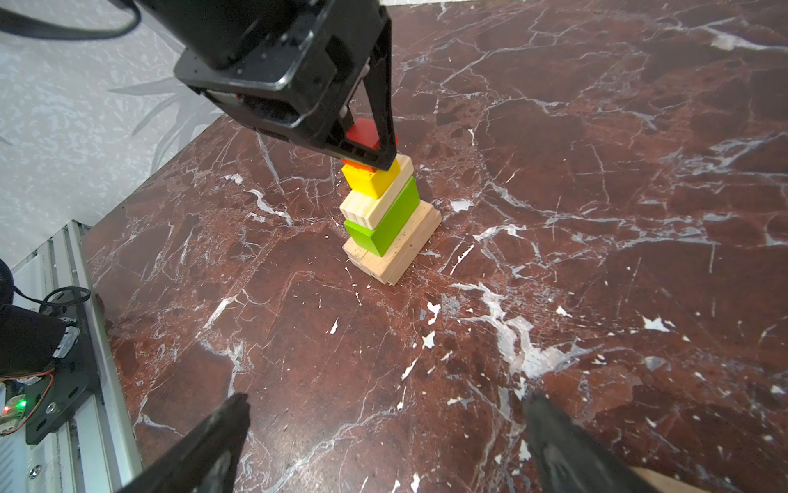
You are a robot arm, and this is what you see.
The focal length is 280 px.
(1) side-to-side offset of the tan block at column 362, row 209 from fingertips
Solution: left by 13 millimetres
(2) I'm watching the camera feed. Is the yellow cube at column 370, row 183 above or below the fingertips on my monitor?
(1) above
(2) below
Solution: (1) above
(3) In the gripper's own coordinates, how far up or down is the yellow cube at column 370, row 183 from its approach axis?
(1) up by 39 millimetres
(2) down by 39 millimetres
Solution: (1) up by 39 millimetres
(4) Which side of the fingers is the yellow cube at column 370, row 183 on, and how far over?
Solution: left by 6 millimetres
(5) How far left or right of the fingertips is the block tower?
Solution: right by 10 millimetres
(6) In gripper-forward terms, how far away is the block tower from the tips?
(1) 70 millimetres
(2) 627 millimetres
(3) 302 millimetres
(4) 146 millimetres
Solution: (4) 146 millimetres
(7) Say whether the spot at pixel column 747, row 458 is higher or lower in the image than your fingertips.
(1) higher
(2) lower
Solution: (2) lower
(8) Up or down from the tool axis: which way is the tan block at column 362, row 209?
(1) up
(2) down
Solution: (1) up
